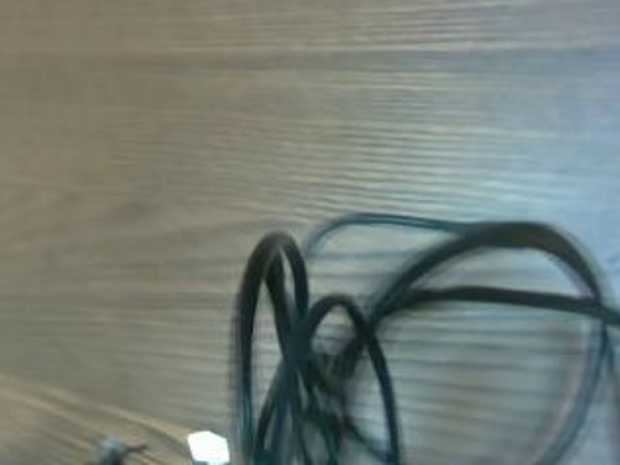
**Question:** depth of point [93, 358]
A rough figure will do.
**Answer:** Around 36 cm.

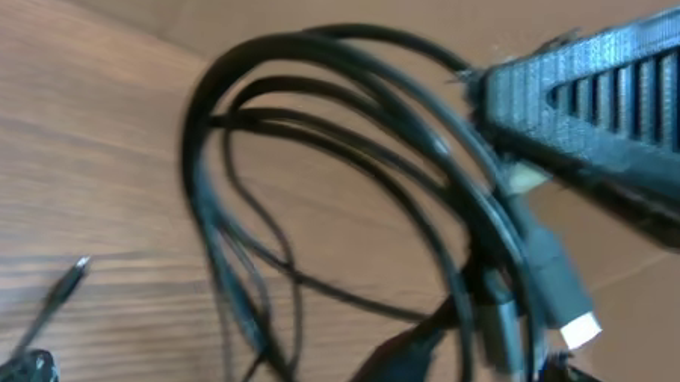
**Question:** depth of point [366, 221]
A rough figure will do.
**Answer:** Around 59 cm.

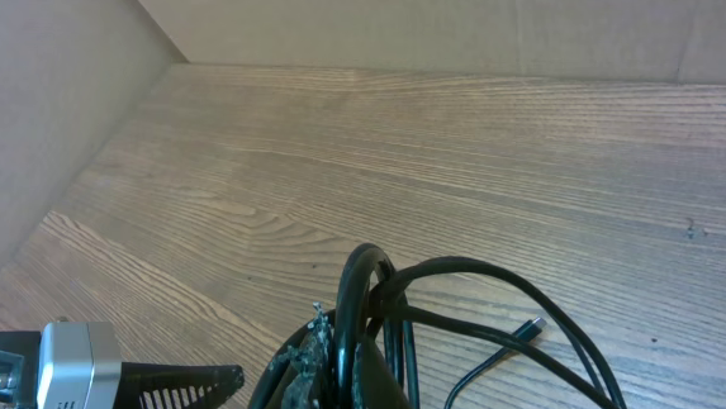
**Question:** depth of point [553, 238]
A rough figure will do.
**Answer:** Around 37 cm.

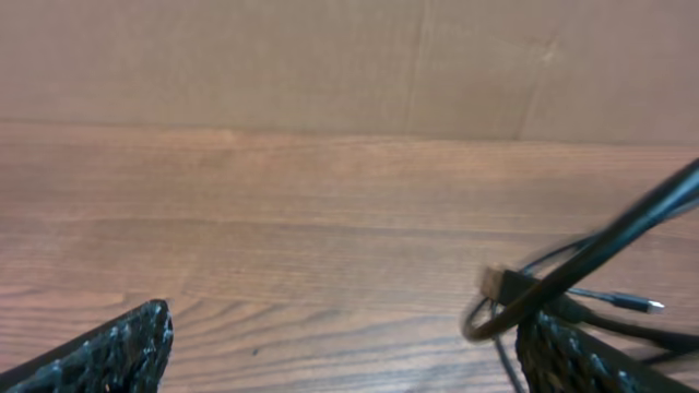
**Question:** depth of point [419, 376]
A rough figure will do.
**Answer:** Around 26 cm.

